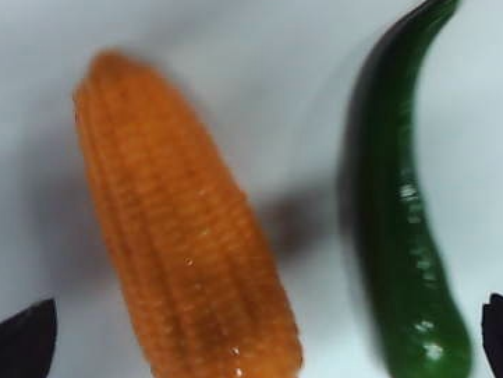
Query: If someone who confuses left with right were asked to point at the object on the left here, which would they point at, the corn or the cucumber?
Result: The cucumber
Query: If the cucumber drifted to the left in the image and the corn didn't move, would the two get closer horizontally?
Result: Yes
